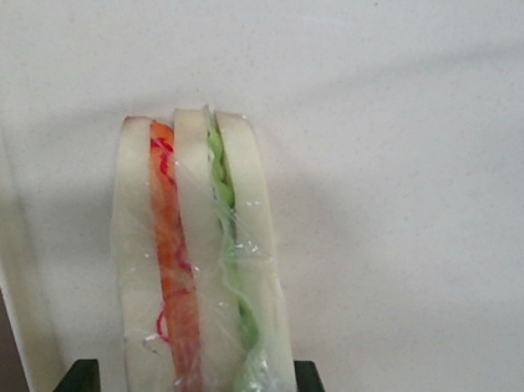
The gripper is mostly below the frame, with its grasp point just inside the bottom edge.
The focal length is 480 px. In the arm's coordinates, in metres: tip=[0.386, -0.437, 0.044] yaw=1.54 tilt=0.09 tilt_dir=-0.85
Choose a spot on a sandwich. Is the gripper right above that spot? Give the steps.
Sandwich: pixel (194, 330)
Going straight down, the gripper lands at: (197, 378)
Gap right in the image ≈ 0.003 m
Gap up in the image ≈ 0.030 m
Image right, in the arm's axes = (cos(yaw), sin(yaw)) = (cos(1.54), sin(1.54)) = (0.031, 1.000)
Image up, in the arm's axes = (-sin(yaw), cos(yaw)) = (-1.000, 0.031)
Move = gap right * image right + gap up * image up = 0.003 * (0.031, 1.000) + 0.030 * (-1.000, 0.031) = (-0.030, 0.004) m
Goal = tip + move = (0.386, -0.437) + (-0.030, 0.004) = (0.356, -0.433) m
Length of the move = sqrt((-0.030)^2 + 0.004^2) = 0.030 m
Lined up (within 0.02 m)? 0.030 >= 0.02, so no
